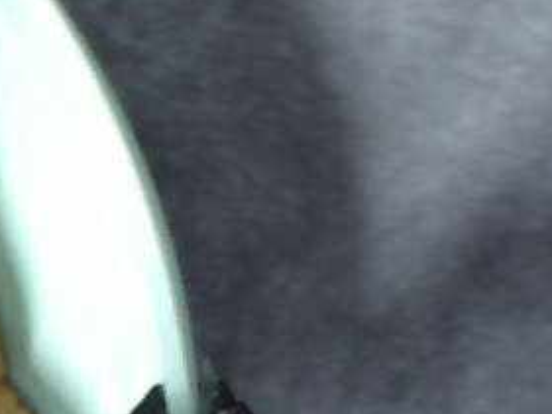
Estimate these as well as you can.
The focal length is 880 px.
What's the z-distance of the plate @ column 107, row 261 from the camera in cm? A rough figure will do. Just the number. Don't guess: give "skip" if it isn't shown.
14

